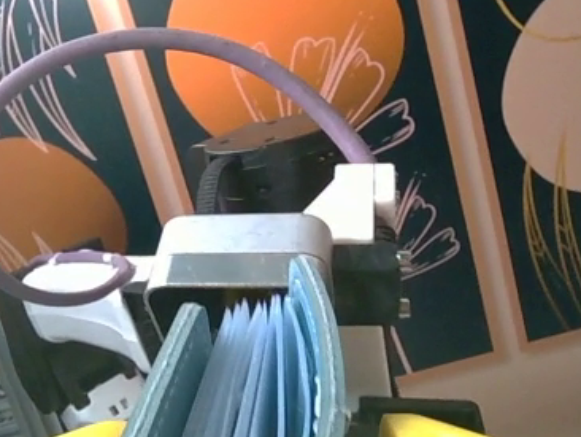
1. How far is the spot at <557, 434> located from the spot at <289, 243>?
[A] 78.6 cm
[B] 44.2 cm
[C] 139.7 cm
[A] 78.6 cm
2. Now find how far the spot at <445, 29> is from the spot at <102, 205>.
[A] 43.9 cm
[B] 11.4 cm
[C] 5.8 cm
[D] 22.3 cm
[A] 43.9 cm
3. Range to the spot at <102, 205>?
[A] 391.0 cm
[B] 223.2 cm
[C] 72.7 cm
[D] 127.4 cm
[C] 72.7 cm
